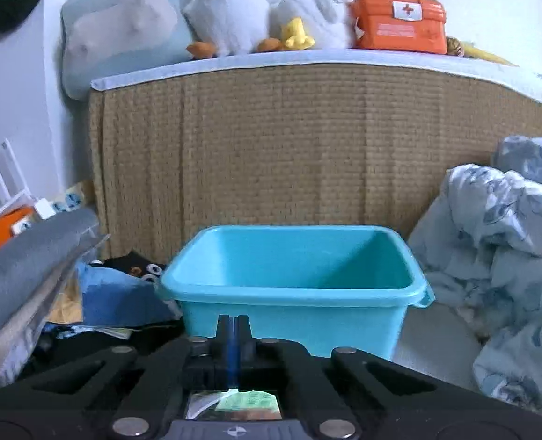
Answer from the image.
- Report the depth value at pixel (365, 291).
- 293 mm
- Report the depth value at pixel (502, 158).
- 478 mm
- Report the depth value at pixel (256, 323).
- 317 mm
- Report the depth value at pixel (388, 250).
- 408 mm
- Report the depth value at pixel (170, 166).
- 621 mm
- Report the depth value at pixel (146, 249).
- 653 mm
